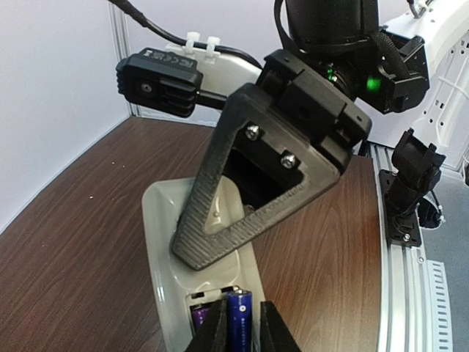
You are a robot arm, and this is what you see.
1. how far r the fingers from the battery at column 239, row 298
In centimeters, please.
0.9cm
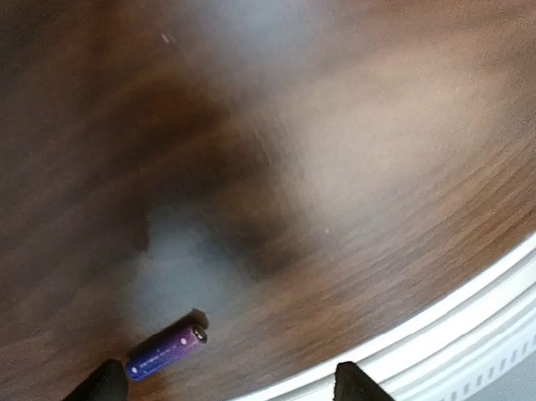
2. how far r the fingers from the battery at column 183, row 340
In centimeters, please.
4.0cm
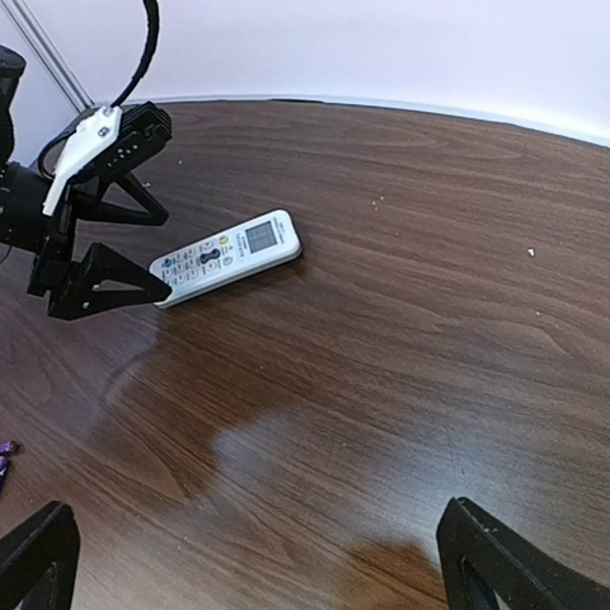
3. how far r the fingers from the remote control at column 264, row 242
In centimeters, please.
27.2cm
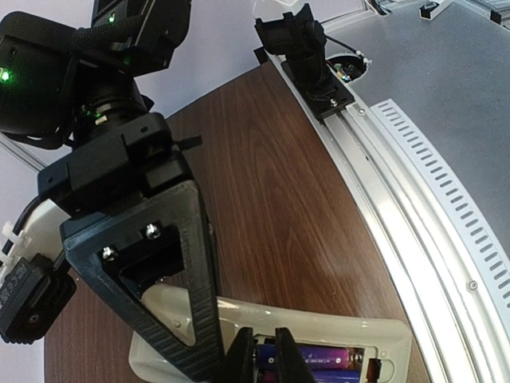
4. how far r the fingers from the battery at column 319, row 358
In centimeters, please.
2.7cm
